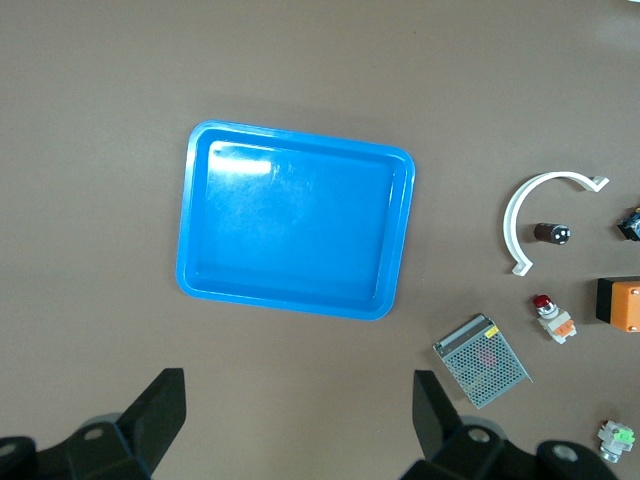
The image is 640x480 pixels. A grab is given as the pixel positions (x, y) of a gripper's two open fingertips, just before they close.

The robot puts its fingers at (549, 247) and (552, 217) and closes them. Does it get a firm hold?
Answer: Yes

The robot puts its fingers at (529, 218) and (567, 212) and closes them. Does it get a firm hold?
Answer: No

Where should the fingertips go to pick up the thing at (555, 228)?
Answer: [[545, 248], [552, 216]]

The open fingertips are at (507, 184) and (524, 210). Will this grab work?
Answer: Yes

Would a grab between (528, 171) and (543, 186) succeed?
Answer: Yes

